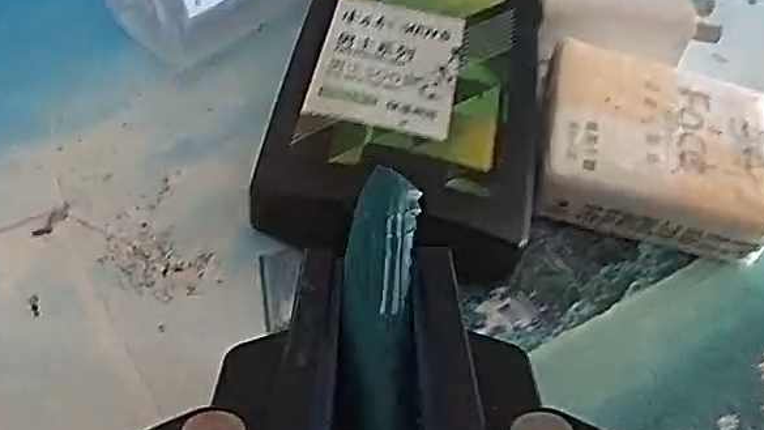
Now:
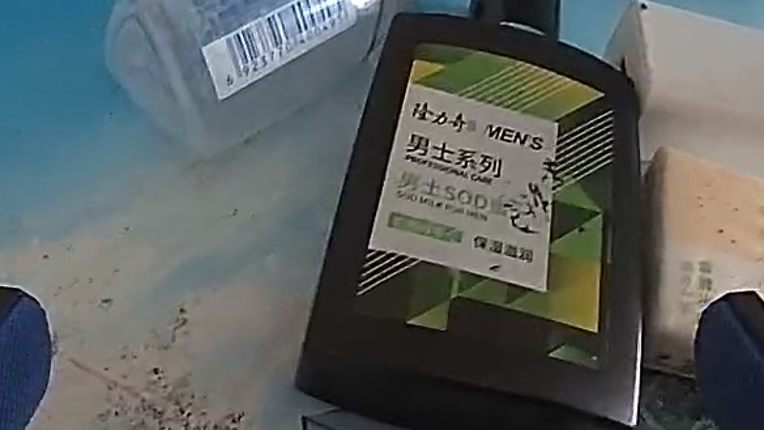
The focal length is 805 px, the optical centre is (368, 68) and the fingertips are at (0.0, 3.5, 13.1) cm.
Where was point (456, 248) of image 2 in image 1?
[372, 110]
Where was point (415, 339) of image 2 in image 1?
[334, 174]
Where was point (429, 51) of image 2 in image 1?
out of view
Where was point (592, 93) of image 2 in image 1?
out of view
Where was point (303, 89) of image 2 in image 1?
[263, 11]
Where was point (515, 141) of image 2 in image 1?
[427, 35]
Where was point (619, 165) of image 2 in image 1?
[519, 51]
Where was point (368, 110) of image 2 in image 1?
[309, 18]
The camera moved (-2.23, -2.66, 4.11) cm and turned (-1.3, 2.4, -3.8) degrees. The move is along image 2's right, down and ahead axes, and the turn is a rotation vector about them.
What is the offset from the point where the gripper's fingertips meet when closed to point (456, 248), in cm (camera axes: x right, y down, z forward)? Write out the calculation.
Match in image 1: (372, 110)
Lens distortion: small
Corrected for the turn = (372, 110) rotated by (1.3, -2.4, 3.8) degrees = (336, 91)
Shift in y = 91 - 248 = -157 px
Pixels from centre = 91 - 68 = 23 px
Depth = (focal length * move down - pixels from centre * move ahead) / shift = (805 * (-2.66) - 23 * 4.11) / (-157) = (-2141.3 - 94.53) / (-157) = -2235.83 / (-157) = 14.2 cm
Right of the camera = (x - centre x) * depth / focal length = (456 - 368) * 14.2 / 805 = 1.6 cm
Down from the camera = (y - centre y) * depth / focal length = (248 - 68) * 14.2 / 805 = 3.2 cm
From the fingertips = (right, down, depth) - fingertips = (1.6, 3.2, 14.2) - (0.0, 3.5, 13.1) = (1.6, -0.3, 1.1) cm
Between the fingers? maybe
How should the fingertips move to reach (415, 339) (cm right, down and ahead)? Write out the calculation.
Match in image 1: (334, 174)
Lens distortion: small
Corrected for the turn = (334, 174) rotated by (1.3, -2.4, 3.8) degrees = (294, 152)
Shift in y = 152 - 339 = -187 px
Pixels from centre = 152 - 68 = 84 px
Depth = (focal length * move down - pixels from centre * move ahead) / shift = (805 * (-2.66) - 84 * 4.11) / (-187) = (-2141.3 - 345.24) / (-187) = -2486.54 / (-187) = 13.3 cm
Right of the camera: about 0.8 cm
Down from the camera: about 4.7 cm
From the fingertips = (right, down, depth) - fingertips = (0.8, 4.7, 13.3) - (0.0, 3.5, 13.1) = (0.8, 1.2, 0.2) cm
Between the fingers? maybe
